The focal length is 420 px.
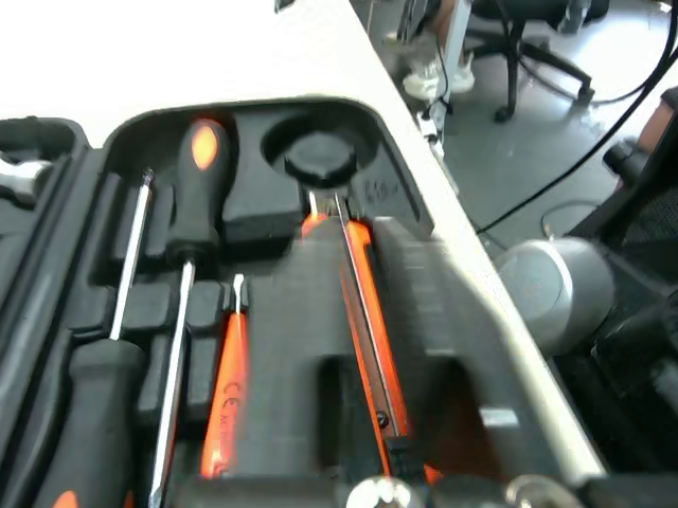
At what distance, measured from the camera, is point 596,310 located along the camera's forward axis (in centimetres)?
31.9

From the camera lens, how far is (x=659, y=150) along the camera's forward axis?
0.377 m

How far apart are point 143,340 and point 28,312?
43mm

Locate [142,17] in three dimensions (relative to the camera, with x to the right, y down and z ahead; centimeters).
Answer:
(-22.0, -26.3, 45.9)

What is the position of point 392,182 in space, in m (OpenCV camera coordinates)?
(0.023, -0.031, 0.185)

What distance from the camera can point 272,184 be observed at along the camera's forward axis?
196 mm

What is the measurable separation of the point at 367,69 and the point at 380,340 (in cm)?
30.3

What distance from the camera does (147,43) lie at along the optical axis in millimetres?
410

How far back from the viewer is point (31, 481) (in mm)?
117

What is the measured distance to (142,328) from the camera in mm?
146

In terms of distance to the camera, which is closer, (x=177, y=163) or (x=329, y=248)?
(x=329, y=248)

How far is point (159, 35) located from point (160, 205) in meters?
0.322

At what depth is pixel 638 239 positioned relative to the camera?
396 mm

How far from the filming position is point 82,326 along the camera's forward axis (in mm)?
148

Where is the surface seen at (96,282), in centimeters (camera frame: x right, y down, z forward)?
(-9.6, 1.2, 16.3)

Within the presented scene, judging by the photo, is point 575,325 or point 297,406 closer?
point 297,406

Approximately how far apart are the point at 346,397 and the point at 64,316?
0.124 meters

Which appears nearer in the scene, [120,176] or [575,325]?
[120,176]

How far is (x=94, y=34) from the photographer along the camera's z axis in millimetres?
431

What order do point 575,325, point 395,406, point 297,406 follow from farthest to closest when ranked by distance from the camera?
point 575,325 > point 395,406 > point 297,406

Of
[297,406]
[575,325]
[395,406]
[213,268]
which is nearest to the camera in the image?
[297,406]

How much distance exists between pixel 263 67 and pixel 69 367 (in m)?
0.306

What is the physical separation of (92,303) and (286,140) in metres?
0.124
